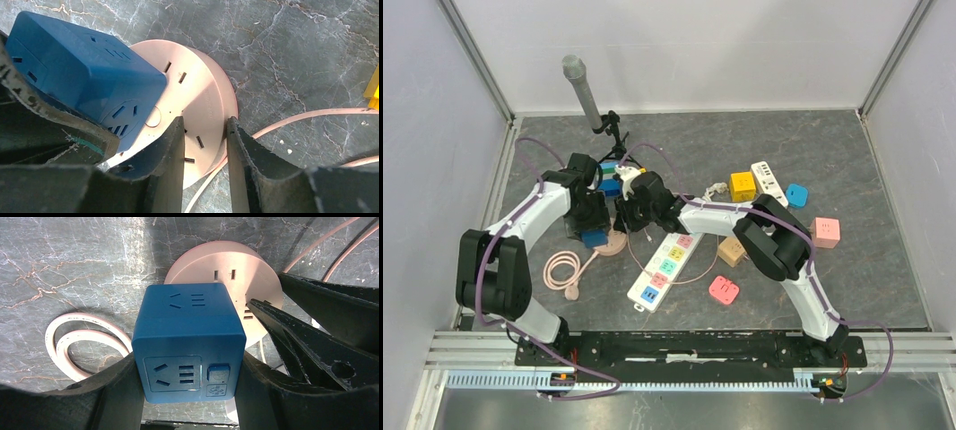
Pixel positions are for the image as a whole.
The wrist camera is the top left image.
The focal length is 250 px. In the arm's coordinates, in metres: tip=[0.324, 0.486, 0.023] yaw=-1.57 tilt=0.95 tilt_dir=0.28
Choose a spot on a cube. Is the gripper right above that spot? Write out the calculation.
Cube: pixel (81, 81)
Where the gripper would land: (206, 121)
Error right in the image ≈ -0.032 m
Error up in the image ≈ 0.022 m
Image right, in the arm's axes = (cos(yaw), sin(yaw)) = (cos(-1.57), sin(-1.57)) = (0.001, -1.000)
Image up, in the arm's axes = (-sin(yaw), cos(yaw)) = (1.000, 0.001)
Move = error right × image right + error up × image up = -0.032 × (0.001, -1.000) + 0.022 × (1.000, 0.001) = (0.022, 0.032) m
Target = tip + move = (0.324, 0.486) + (0.022, 0.032) = (0.346, 0.518) m
Length of the move = √(0.022² + 0.032²) = 0.039 m
Lined up (within 0.02 m)? 0.039 ≥ 0.02, so no
